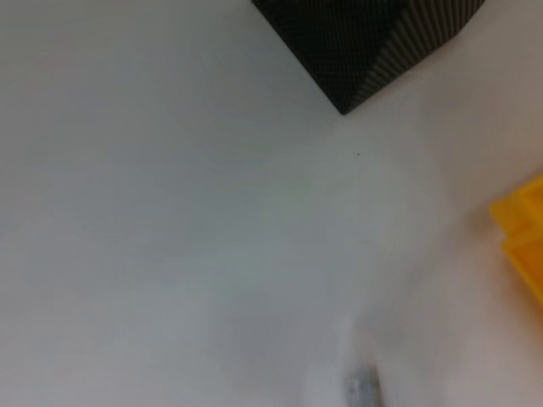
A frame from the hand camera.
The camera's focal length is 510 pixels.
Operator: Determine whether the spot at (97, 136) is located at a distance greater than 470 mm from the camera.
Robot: No
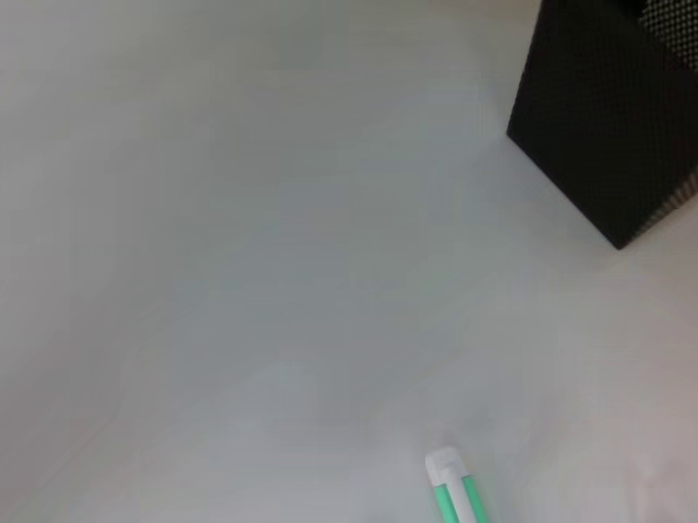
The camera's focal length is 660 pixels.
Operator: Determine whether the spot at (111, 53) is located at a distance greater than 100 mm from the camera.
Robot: Yes
